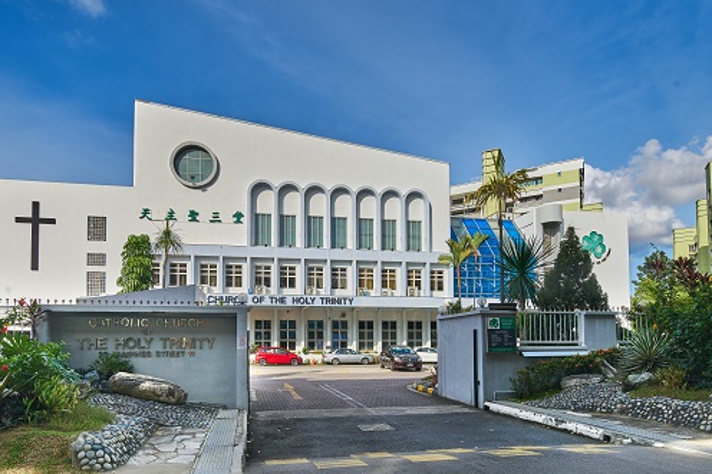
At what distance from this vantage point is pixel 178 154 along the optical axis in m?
47.0

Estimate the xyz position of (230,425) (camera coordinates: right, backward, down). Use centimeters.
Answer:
(-261, -1182, 392)

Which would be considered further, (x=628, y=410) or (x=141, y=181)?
(x=141, y=181)

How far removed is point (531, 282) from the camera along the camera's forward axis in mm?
20113

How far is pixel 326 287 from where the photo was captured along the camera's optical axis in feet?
158

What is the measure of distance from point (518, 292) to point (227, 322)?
10.3 meters

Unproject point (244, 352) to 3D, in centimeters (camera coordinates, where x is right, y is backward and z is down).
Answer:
(-280, -1440, 291)

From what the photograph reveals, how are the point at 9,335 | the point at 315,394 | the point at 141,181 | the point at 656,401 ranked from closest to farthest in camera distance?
the point at 9,335, the point at 656,401, the point at 315,394, the point at 141,181

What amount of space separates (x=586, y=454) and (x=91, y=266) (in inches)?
1657

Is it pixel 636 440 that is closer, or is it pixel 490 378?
pixel 636 440

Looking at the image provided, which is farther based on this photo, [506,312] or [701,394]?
[506,312]

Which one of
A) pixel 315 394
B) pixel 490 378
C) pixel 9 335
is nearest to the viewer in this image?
pixel 9 335

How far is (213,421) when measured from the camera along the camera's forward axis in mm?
12322

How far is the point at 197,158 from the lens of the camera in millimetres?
47347

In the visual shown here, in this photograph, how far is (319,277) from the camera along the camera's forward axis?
4863 centimetres

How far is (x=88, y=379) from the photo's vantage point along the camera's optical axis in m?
12.7

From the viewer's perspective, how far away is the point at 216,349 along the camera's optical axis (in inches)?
569

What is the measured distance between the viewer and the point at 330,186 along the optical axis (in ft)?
165

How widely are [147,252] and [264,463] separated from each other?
119 ft

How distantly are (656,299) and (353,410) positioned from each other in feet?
31.7

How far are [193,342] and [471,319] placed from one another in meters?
7.96

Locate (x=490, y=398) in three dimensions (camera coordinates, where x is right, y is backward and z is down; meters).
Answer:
(3.78, -16.49, 4.58)

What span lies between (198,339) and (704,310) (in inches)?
480
